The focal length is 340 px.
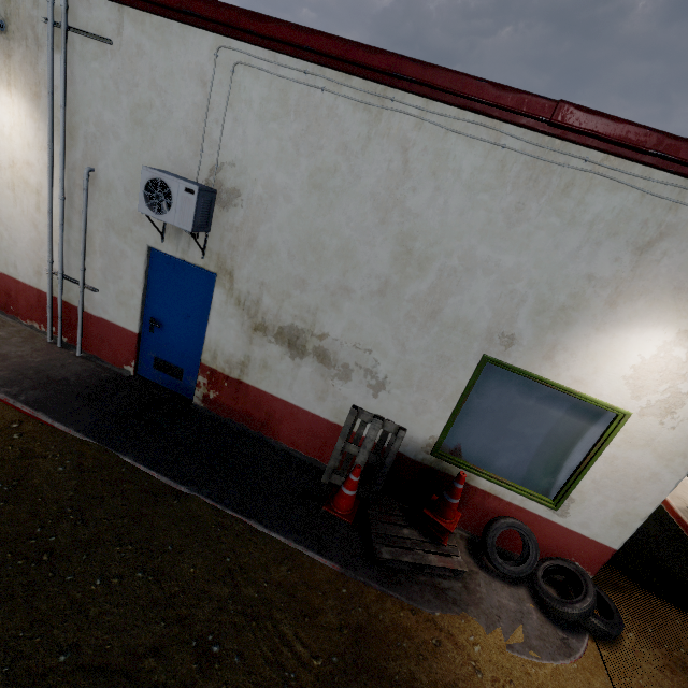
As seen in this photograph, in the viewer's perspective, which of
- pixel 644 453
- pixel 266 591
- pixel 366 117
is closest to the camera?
pixel 266 591

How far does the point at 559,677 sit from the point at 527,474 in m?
1.99

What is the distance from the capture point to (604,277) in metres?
3.58

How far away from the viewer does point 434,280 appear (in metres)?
4.02

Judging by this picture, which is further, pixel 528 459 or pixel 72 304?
pixel 72 304

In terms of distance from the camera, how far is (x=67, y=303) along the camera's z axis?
5.56 meters

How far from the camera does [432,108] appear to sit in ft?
11.6

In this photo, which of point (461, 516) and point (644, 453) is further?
point (461, 516)

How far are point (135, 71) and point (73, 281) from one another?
10.2ft

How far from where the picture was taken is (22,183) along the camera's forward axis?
509 cm

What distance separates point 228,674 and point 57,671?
121 centimetres

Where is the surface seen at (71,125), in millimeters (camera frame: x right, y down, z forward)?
(-3651, -2931, 4609)

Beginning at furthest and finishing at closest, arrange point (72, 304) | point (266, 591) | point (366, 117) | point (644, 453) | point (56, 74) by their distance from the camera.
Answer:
point (72, 304) > point (56, 74) > point (644, 453) > point (366, 117) > point (266, 591)

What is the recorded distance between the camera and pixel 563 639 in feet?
13.0

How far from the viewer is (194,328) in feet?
16.9

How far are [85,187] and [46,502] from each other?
13.0 ft

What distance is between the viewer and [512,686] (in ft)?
11.0

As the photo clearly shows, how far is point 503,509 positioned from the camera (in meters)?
4.67

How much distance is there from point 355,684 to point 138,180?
6073 mm

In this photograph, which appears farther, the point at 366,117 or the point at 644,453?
the point at 644,453

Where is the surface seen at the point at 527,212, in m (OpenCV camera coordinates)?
(1.91, -1.37, 3.59)

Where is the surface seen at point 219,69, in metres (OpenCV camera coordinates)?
(-1.42, -3.14, 3.93)

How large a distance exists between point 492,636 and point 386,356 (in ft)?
10.7
